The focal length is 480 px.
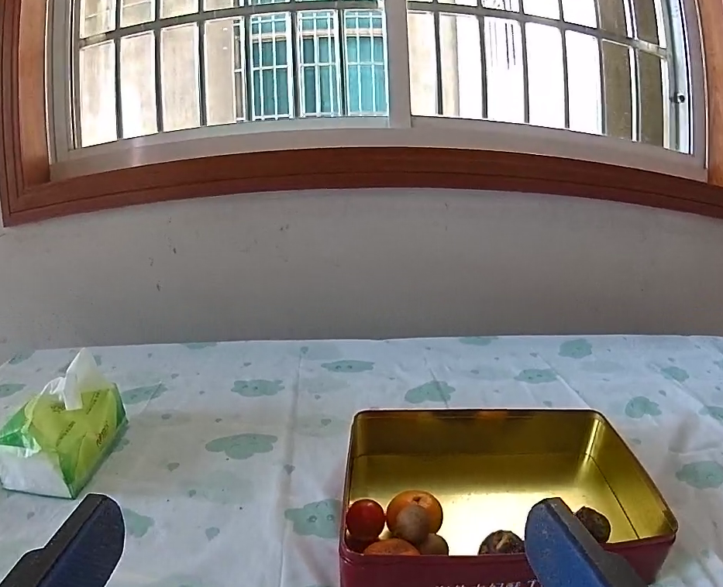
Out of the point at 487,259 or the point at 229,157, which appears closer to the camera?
the point at 229,157

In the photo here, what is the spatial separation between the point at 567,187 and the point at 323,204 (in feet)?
1.407

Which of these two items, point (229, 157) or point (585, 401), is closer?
point (585, 401)

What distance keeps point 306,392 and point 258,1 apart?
2.780ft

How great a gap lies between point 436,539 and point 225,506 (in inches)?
6.95

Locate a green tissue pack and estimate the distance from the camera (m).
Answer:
(57, 447), 0.339 m

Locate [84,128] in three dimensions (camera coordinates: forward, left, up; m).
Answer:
(0.920, 0.620, 0.405)

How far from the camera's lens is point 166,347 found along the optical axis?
681 mm

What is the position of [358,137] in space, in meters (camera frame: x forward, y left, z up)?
(0.834, 0.002, 0.284)

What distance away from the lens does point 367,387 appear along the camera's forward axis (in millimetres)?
567

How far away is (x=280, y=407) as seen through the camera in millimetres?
517

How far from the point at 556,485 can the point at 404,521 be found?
173 mm

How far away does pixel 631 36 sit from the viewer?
3.023 ft

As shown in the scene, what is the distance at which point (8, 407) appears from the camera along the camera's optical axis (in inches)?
19.32

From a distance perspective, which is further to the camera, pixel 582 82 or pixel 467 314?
pixel 582 82

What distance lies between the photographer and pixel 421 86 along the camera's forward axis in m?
0.954

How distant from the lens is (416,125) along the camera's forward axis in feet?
2.784

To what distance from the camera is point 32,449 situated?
1.081ft
